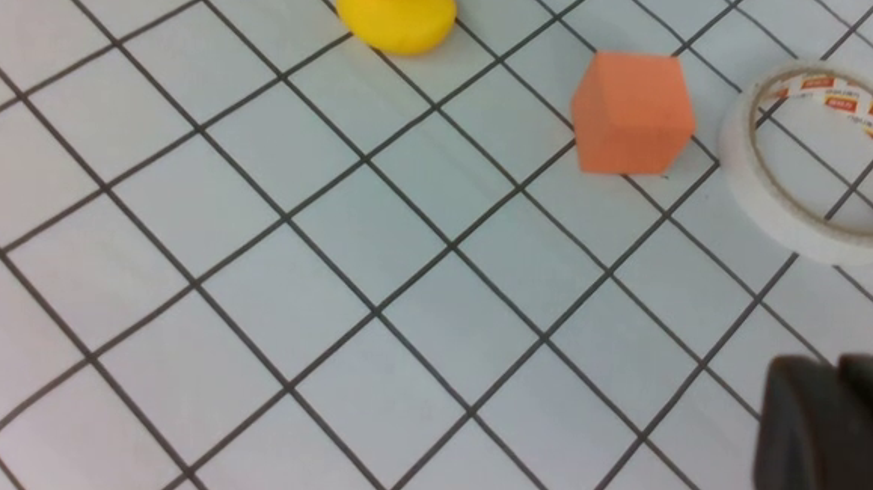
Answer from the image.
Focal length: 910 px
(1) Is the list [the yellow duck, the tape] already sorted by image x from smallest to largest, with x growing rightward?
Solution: yes
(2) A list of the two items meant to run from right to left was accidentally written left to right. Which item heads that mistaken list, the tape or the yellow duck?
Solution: the yellow duck
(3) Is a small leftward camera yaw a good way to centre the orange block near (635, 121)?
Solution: no
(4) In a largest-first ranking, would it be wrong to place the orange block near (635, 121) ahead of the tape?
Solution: yes
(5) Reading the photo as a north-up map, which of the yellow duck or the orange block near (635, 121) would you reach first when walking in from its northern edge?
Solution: the yellow duck
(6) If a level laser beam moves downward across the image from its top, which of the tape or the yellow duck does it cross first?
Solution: the yellow duck
